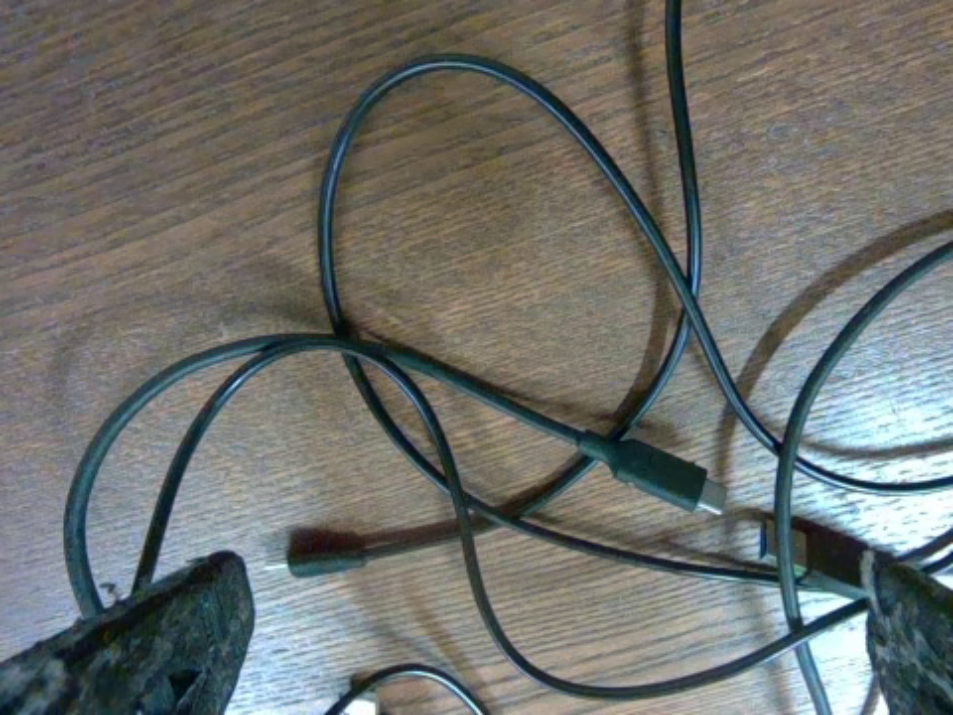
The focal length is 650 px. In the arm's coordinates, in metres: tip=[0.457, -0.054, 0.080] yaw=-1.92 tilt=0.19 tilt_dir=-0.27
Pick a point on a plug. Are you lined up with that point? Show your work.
Plug: at (662, 477)
Where the gripper would land: (572, 404)
Offset right in the picture ≈ 0.025 m
Offset up in the picture ≈ -0.018 m
Picture right, in the arm's axes = (cos(yaw), sin(yaw)) = (cos(-1.92), sin(-1.92)) = (-0.342, -0.940)
Picture up, in the arm's axes = (-sin(yaw), cos(yaw)) = (0.940, -0.342)
Move = offset right × picture right + offset up × picture up = 0.025 × (-0.342, -0.940) + (-0.018) × (0.940, -0.342) = (-0.025, -0.017) m
Target = tip + move = (0.457, -0.054) + (-0.025, -0.017) = (0.432, -0.071) m
Length of the move = √((-0.025)² + (-0.017)²) = 0.030 m
Lined up (within 0.02 m)? 0.030 ≥ 0.02, so no
